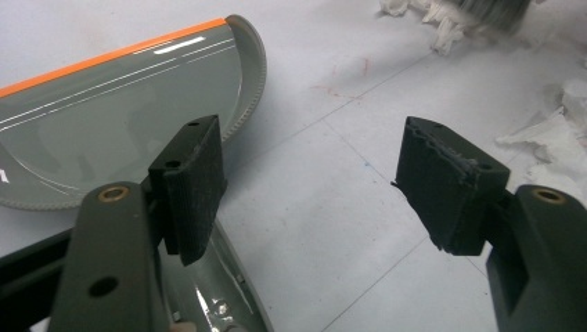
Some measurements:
Please compare the point at <164, 231> and the dustpan at <118, 118> and say which is nearer to the camera.
Answer: the point at <164, 231>
What's the distance from my viewpoint to the scraps at <554, 130>?
Answer: About 18.4 centimeters from the camera.
Is the point at <514, 67> at a shallower depth than the point at <350, 172>? Write 1 for yes and 0 for no.
Answer: 0
Let me know the depth of the point at <20, 76>.
Answer: Estimated at 21.3 centimeters.
